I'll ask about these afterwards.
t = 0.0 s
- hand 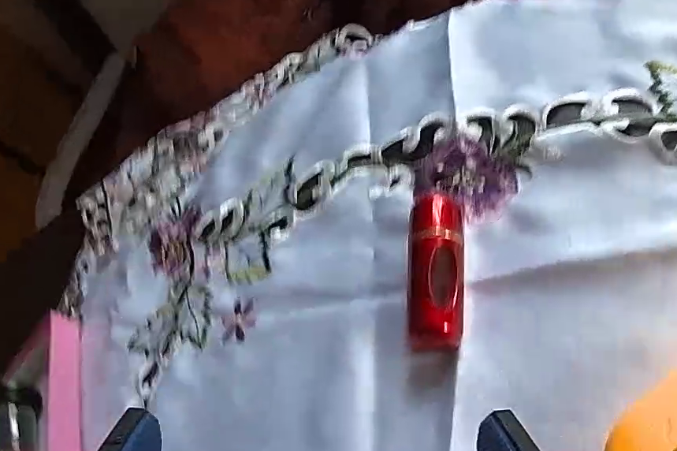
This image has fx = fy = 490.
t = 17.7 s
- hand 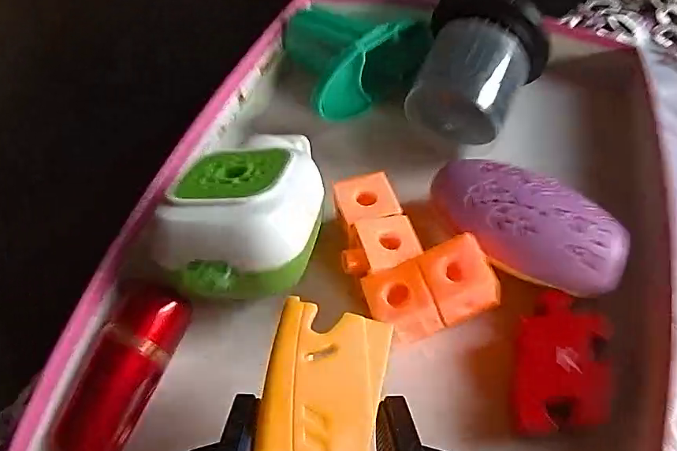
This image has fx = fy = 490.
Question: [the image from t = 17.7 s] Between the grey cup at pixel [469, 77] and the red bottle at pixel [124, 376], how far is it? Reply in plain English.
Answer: Straight-line distance, the red bottle at pixel [124, 376] to the grey cup at pixel [469, 77]: 16.7 cm.

